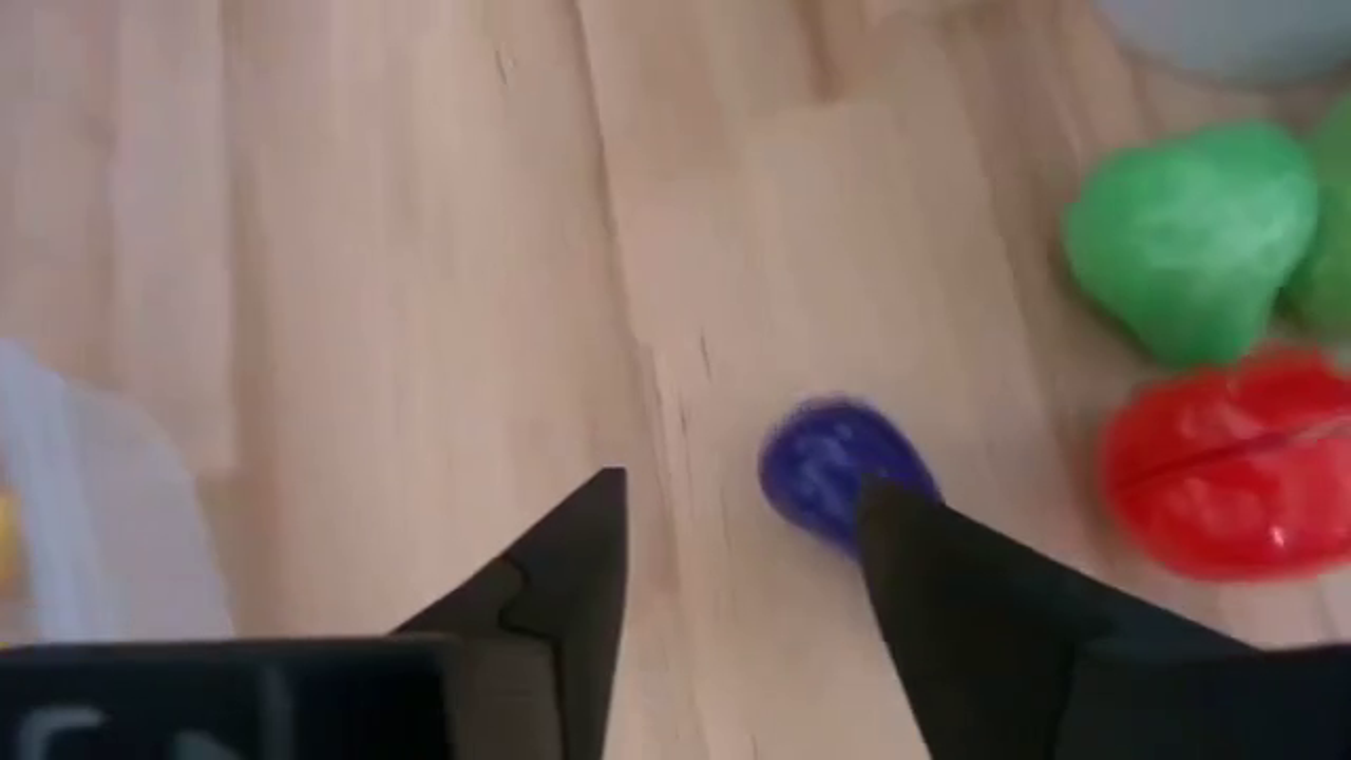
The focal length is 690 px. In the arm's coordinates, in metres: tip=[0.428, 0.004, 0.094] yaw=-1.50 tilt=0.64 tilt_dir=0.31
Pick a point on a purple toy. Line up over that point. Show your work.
Purple toy: pixel (839, 469)
Where the gripper would land: (760, 532)
Offset right in the picture ≈ 0.020 m
Offset up in the picture ≈ 0.014 m
Picture right, in the arm's axes = (cos(yaw), sin(yaw)) = (cos(-1.50), sin(-1.50)) = (0.071, -0.997)
Picture up, in the arm's axes = (-sin(yaw), cos(yaw)) = (0.997, 0.071)
Move = offset right * picture right + offset up * picture up = 0.020 * (0.071, -0.997) + 0.014 * (0.997, 0.071) = (0.015, -0.019) m
Goal = tip + move = (0.428, 0.004) + (0.015, -0.019) = (0.443, -0.015) m
Length of the move = sqrt(0.015^2 + (-0.019)^2) = 0.024 m
Already lined up (within 0.02 m)? 0.024 >= 0.02, so no
